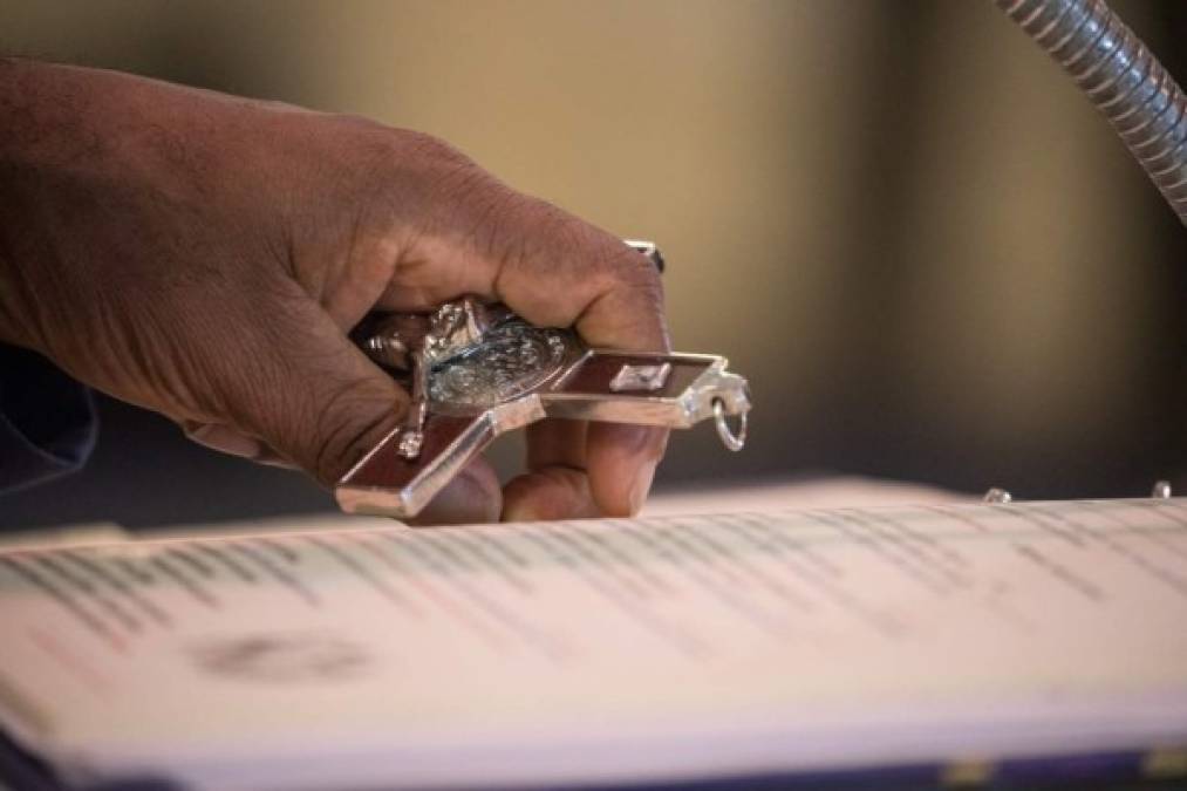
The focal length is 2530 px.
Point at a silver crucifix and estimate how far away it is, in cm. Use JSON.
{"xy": [517, 391], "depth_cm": 51.9}
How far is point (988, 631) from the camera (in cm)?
39.7
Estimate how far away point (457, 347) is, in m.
0.540
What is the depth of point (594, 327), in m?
0.554
